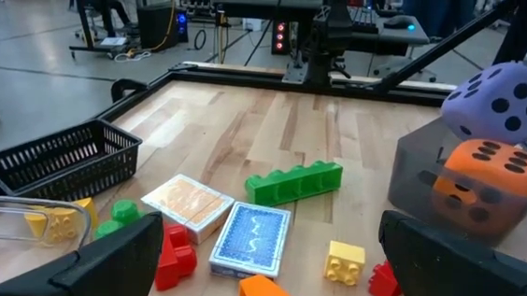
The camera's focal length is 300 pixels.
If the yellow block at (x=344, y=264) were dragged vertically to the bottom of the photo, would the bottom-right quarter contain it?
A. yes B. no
A. yes
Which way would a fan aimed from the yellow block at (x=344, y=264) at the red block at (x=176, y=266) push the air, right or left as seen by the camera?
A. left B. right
A. left
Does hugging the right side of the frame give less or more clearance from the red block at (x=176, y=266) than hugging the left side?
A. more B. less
A. more
